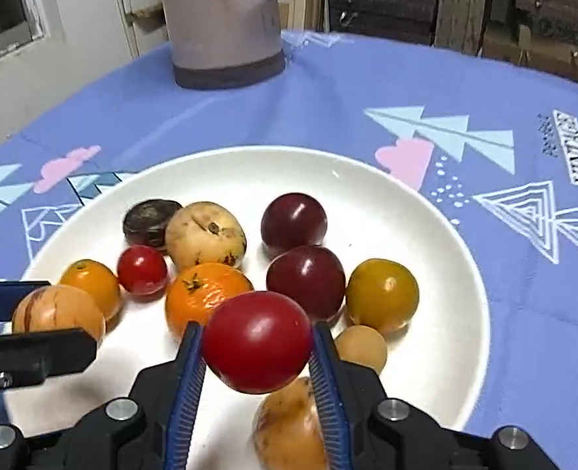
camera to the white plate @ (x=416, y=240) distance pls
Answer in cm. Format: JSON
Answer: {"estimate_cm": 23.3}
Depth of the surface at (x=0, y=139) minus depth of the red tomato @ (x=258, y=341)? Answer in cm. Format: JSON
Answer: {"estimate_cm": 96.9}
The surface at (x=134, y=418) — depth? Answer in cm. Format: JSON
Answer: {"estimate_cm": 7.2}
Which is at less depth: the surface at (x=285, y=52) or the surface at (x=444, y=94)? Format: JSON
Answer: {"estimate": "surface at (x=444, y=94)"}
How far away from the viewer does the surface at (x=354, y=399) sit? Answer in cm. Format: JSON
Answer: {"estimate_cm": 8.6}
So how far away from us is the surface at (x=549, y=175) in this picture? Answer in cm. Format: JSON
Answer: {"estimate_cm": 31.7}
Looking at this photo, what's the depth of the surface at (x=52, y=459)? Answer in cm. Format: JSON
Answer: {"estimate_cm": 6.2}
Give an estimate of the distance between the surface at (x=285, y=52) and the white plate @ (x=416, y=240). Answer in cm. Format: JSON
Answer: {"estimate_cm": 43.4}
